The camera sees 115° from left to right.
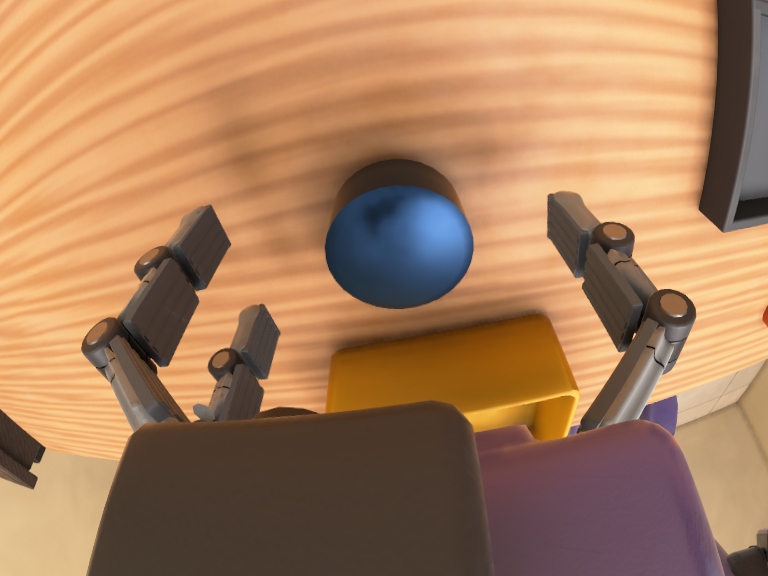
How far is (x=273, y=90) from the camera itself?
149 mm

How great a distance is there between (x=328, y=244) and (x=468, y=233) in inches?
2.37

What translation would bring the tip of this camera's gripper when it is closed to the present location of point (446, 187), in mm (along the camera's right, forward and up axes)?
(24, 10, 26)

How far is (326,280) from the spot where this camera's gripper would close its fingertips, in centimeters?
7.5

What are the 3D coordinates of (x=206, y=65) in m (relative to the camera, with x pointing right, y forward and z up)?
(-0.079, 0.138, 0.099)

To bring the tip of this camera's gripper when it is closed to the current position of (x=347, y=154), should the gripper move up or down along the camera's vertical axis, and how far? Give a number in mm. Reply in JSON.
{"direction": "up", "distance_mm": 44}

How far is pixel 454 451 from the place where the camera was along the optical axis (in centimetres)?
2.3

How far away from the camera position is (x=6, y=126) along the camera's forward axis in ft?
0.448

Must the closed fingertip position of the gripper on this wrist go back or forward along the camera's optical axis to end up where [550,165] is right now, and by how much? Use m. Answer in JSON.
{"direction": "forward", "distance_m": 0.019}

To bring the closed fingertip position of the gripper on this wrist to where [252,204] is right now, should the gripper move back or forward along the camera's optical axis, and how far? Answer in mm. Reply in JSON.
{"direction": "forward", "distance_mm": 32}

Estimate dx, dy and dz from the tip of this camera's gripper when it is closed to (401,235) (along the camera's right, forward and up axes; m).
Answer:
(0.004, 0.006, 0.004)

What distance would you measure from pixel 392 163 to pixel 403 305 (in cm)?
6.7

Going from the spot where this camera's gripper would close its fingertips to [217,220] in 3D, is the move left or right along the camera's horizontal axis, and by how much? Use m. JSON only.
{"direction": "left", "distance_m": 0.069}

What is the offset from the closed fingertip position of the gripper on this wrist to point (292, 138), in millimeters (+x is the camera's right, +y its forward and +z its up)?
(-45, 11, 51)

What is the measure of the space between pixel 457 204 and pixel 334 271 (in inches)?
2.44

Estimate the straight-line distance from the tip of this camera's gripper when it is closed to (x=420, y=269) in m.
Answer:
0.024

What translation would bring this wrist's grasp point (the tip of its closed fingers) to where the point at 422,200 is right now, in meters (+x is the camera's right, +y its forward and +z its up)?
(0.012, -0.004, 0.017)

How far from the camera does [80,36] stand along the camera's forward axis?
0.117 meters

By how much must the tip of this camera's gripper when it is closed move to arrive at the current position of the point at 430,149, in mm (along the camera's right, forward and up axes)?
(18, 16, 46)

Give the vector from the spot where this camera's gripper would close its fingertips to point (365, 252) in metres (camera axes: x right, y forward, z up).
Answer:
(-0.011, 0.012, -0.003)
